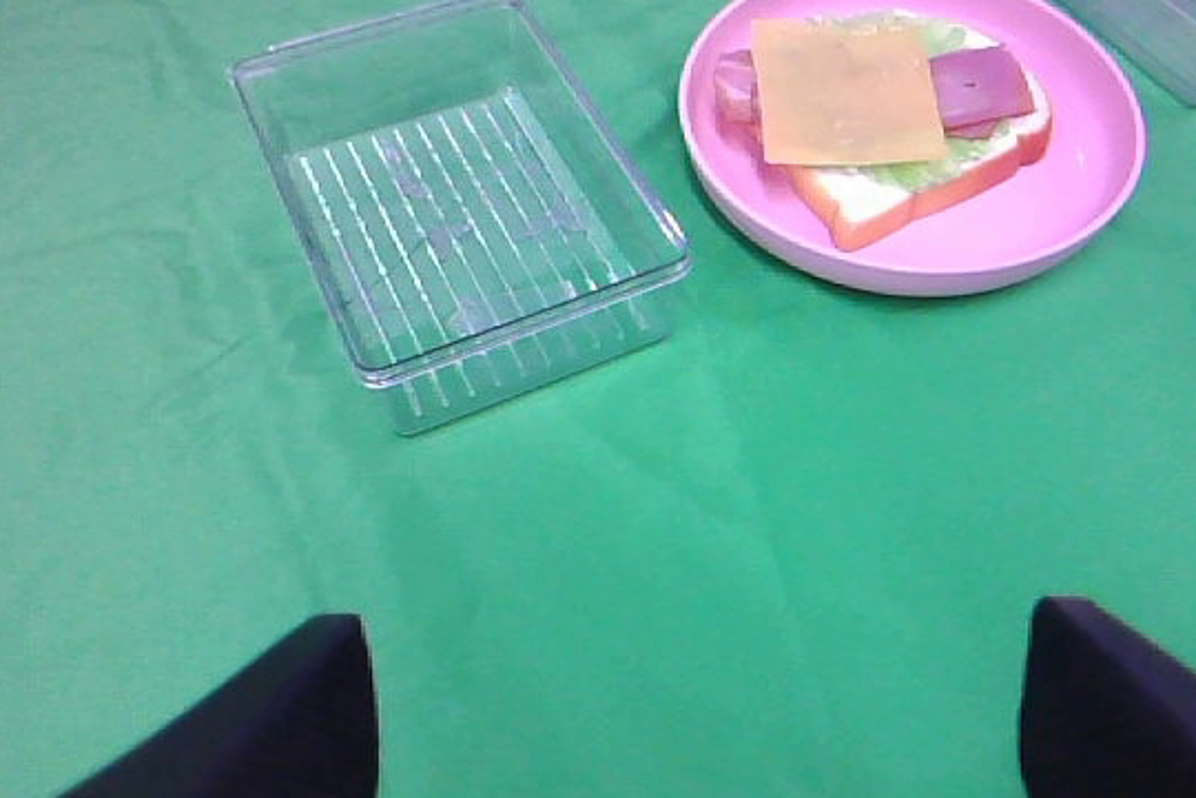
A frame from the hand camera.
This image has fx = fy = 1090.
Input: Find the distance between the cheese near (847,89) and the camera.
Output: 49.8 cm
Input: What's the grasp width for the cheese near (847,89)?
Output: 7.9 cm
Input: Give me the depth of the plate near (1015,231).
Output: 49.3 cm
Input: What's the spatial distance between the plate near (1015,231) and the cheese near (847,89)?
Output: 9.9 cm
